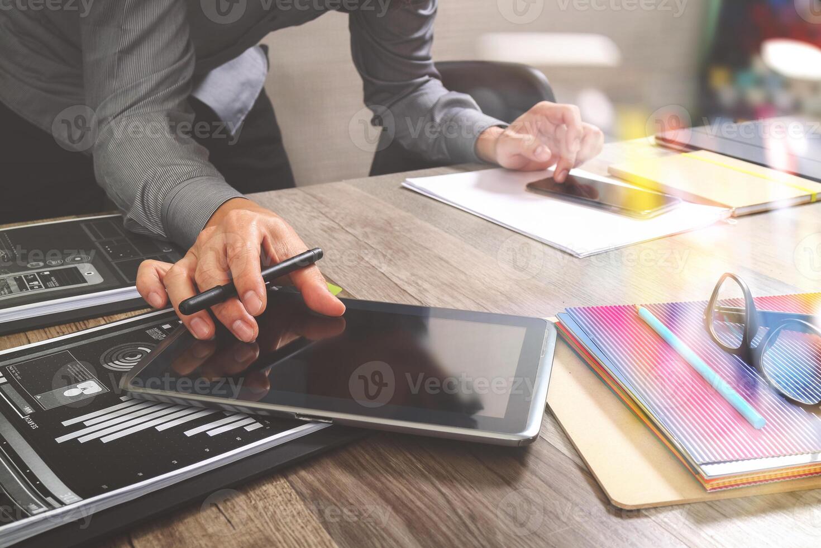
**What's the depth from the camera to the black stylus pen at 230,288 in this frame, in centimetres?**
55.7cm

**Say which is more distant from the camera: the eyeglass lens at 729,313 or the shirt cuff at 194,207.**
the shirt cuff

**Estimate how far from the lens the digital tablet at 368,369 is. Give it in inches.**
19.5in

